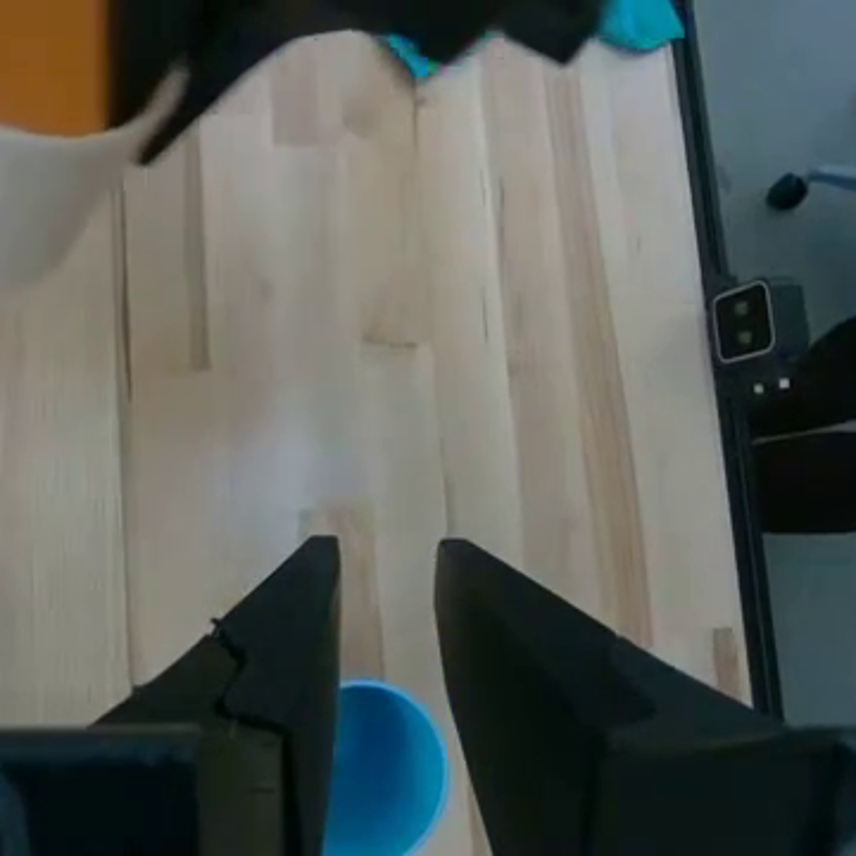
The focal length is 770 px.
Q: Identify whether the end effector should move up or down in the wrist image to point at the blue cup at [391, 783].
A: down
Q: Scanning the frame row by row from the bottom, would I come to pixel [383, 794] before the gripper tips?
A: yes
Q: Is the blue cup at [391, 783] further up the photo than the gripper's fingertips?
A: no
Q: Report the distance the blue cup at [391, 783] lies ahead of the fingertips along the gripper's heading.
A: 7.1 inches
